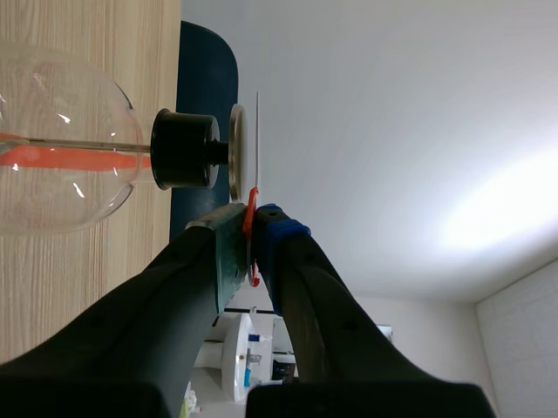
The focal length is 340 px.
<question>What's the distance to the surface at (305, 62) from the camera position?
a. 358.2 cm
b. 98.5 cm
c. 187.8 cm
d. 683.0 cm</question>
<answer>b</answer>
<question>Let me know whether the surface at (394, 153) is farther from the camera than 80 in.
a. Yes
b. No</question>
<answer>b</answer>
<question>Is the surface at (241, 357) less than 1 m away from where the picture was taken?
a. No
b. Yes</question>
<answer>a</answer>
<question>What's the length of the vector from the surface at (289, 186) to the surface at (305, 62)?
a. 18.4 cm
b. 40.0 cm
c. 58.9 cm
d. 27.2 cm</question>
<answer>c</answer>
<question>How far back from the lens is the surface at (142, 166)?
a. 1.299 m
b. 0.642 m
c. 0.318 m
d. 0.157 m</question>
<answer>d</answer>
